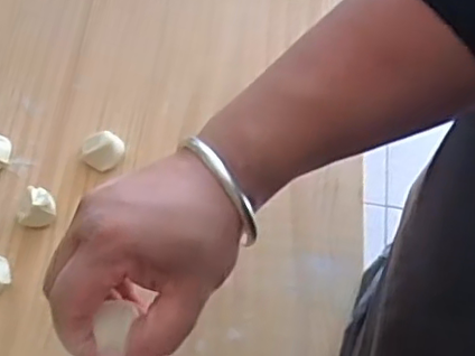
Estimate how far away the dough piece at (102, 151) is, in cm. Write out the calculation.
Edge pixels: (80, 151), (125, 151)
Real size ≈ 3.2 cm
Apparent size = 125 − 80 = 45 px
Focal length ≈ 680 px
Depth = focal length × real size / apparent size = 680 × 3.2 / 45 = 48.4 cm
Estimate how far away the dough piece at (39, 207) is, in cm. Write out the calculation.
Edge pixels: (36, 186), (36, 228)
Real size ≈ 2.8 cm
Apparent size = 228 − 186 = 42 px
Depth = focal length × real size / apparent size = 680 × 2.8 / 42 = 45.3 cm
